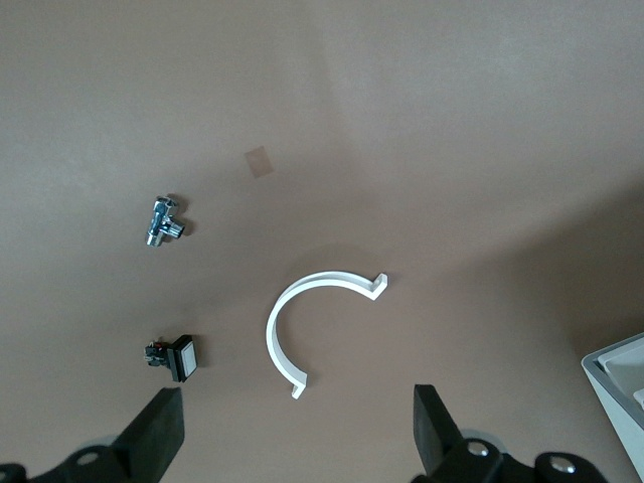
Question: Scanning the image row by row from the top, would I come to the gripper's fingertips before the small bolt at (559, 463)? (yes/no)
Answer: Yes.

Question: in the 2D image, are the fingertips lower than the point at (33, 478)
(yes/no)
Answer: No.

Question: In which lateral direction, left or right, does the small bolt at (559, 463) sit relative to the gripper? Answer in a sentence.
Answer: To reach the small bolt at (559, 463), the hand has to go right.

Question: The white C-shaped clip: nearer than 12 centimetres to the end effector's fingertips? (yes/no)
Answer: no

